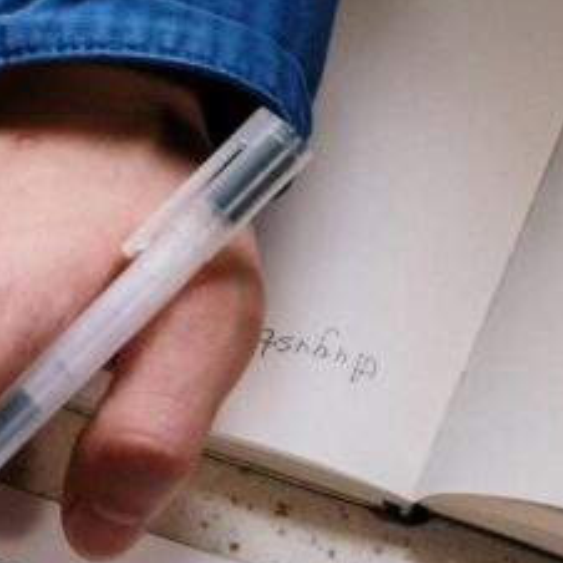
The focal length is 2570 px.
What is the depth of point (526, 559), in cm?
55.4
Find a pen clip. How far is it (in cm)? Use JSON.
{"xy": [215, 170], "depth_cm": 48.6}
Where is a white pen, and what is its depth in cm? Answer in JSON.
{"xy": [73, 352], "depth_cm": 47.2}
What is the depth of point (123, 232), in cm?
48.2
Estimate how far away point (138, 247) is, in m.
0.480
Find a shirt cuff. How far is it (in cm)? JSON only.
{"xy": [46, 43], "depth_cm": 48.5}
